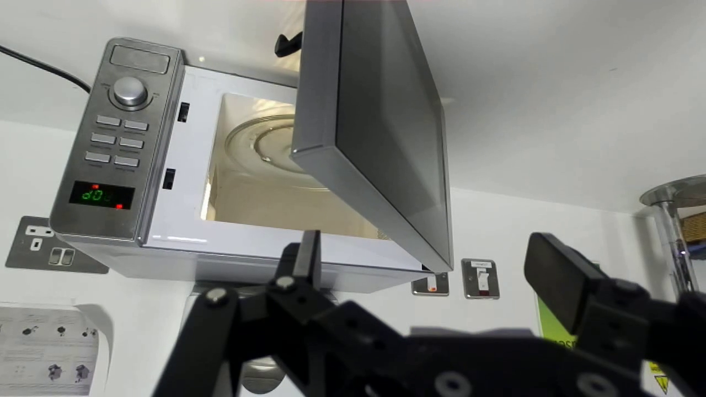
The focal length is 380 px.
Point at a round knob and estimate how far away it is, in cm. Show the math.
Location: (128, 87)
Edges: (128, 77), (131, 106)
Apparent span = sqrt((131 - 128)**2 + (106 - 77)**2) = 29 px
Actual span ~ 3.4 cm
Distance = focal length * actual span / apparent span = 380 * 3.4 / 29 = 44.6 cm
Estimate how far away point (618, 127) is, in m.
0.622
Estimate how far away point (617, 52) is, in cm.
46.5
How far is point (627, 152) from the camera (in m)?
0.703
